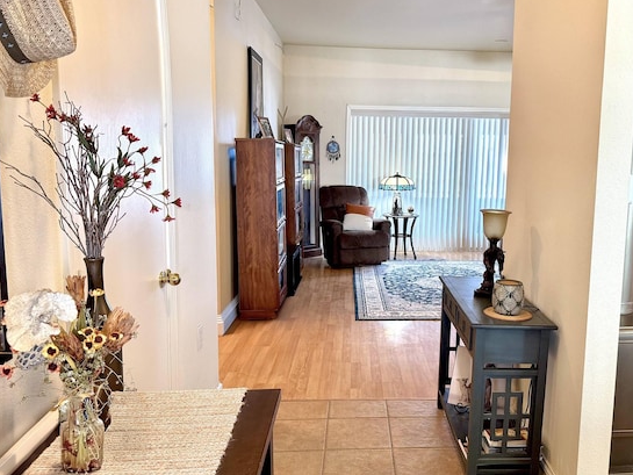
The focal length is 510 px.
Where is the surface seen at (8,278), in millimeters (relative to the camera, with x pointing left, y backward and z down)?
(650, -1087, 86)

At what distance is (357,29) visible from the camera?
6309 millimetres

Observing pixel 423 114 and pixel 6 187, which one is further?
pixel 423 114

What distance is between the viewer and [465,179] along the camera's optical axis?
7.91 meters

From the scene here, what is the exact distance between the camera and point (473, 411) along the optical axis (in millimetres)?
2145

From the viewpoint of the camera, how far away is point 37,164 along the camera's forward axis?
1202 mm

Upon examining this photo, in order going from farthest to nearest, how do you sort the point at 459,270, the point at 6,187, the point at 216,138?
the point at 459,270 → the point at 216,138 → the point at 6,187

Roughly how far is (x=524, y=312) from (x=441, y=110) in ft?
19.6

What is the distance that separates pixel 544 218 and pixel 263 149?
107 inches

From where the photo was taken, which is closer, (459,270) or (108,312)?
(108,312)

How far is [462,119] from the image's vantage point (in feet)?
25.5

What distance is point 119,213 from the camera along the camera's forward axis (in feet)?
5.29

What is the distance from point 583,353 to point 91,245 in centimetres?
171

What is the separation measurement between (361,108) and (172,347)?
20.0 ft

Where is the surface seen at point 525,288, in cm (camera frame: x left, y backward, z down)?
(-102, -244, 25)

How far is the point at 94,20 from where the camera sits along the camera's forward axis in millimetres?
1472

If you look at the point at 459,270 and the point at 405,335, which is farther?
the point at 459,270

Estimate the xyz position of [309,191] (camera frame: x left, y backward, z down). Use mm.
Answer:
(94, -6994, -641)

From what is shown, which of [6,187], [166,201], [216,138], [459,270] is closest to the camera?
[6,187]

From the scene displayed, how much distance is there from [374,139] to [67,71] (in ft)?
22.1

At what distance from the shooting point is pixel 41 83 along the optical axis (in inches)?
42.8

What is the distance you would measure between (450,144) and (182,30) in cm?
626

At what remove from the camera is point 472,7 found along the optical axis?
5242 millimetres
